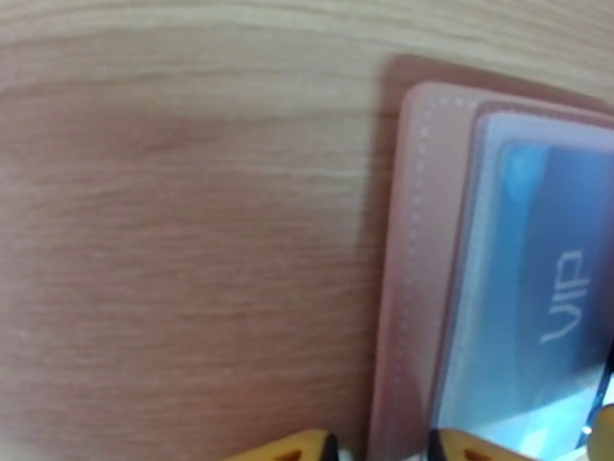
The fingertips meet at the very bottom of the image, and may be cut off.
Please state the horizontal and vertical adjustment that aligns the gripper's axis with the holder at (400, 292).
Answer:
0.3 cm to the right, then 3.3 cm up.
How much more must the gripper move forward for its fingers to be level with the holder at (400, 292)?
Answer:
1.1 cm.
